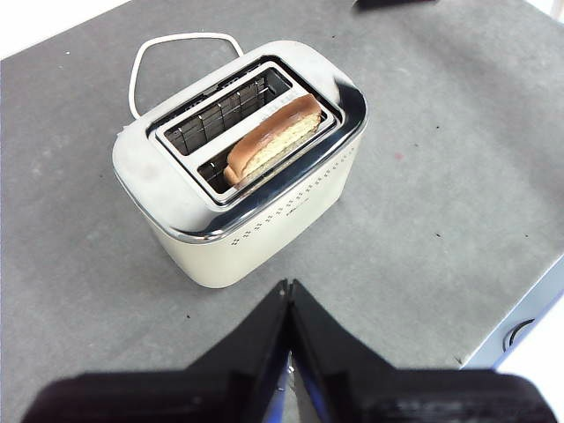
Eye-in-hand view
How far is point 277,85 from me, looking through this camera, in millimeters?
about 442 mm
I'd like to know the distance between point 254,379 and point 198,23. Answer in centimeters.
about 74.7 cm
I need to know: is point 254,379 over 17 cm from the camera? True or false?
false
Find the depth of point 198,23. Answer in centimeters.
about 70.8 cm
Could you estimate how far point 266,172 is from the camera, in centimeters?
about 36.8 cm
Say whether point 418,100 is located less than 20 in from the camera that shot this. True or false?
false
